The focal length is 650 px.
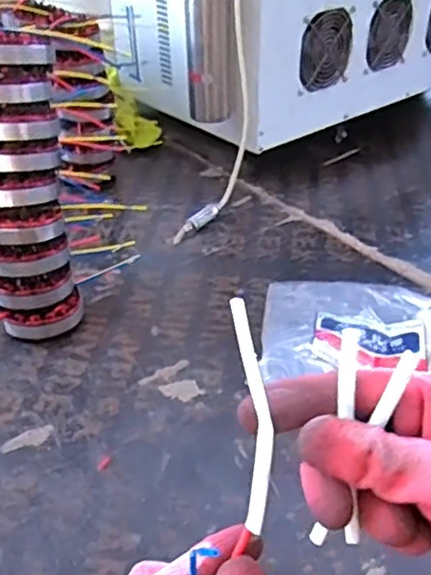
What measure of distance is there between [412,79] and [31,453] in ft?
3.059

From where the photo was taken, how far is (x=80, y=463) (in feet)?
1.796

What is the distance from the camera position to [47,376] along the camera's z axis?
2.113 feet

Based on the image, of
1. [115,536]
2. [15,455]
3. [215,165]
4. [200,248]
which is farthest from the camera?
[215,165]

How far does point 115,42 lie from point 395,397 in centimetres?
101.3

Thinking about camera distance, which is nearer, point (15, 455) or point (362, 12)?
point (15, 455)

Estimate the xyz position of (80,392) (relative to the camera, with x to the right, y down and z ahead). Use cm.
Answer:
(-13.0, 10.2, 62.5)

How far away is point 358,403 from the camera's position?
0.255 m

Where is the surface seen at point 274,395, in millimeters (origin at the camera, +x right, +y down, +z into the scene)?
(24, 43, 256)

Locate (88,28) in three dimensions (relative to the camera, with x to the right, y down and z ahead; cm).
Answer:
(-17.0, -34.6, 89.1)

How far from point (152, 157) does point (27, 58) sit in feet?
1.584

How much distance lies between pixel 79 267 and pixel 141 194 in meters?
0.208

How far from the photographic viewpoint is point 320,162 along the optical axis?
106.6 centimetres

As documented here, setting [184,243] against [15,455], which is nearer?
[15,455]

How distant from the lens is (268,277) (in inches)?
31.01

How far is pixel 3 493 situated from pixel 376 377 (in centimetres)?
38.0

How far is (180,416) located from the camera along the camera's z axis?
1.962 feet

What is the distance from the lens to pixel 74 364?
0.661 meters

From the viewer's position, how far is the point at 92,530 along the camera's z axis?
495mm

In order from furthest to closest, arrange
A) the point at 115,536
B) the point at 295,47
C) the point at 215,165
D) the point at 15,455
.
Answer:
the point at 215,165
the point at 295,47
the point at 15,455
the point at 115,536

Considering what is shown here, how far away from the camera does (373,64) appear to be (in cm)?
106.3

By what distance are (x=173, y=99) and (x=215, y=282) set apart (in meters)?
0.442

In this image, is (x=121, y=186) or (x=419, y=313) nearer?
(x=419, y=313)
